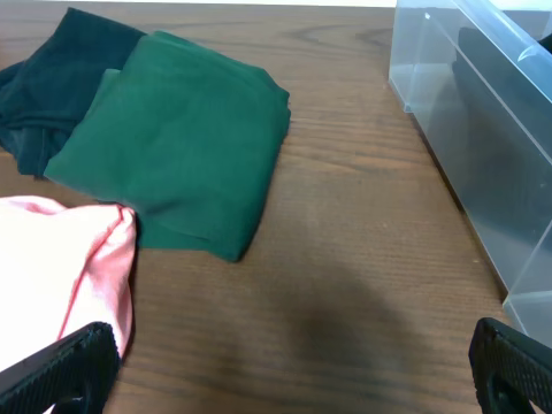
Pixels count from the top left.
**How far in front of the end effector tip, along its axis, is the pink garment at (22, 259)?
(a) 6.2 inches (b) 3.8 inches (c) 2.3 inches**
(b)

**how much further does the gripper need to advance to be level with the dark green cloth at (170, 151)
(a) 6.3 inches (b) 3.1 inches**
(a)

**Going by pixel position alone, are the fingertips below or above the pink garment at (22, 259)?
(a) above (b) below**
(b)

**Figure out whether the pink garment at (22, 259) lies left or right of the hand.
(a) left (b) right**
(a)

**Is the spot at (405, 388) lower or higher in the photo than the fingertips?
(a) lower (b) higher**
(a)

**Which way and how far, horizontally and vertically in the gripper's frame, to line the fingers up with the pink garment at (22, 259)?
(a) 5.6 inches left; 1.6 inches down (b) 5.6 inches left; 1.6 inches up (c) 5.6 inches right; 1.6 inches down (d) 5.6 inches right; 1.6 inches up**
(a)

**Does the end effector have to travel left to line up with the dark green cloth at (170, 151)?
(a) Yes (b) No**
(a)

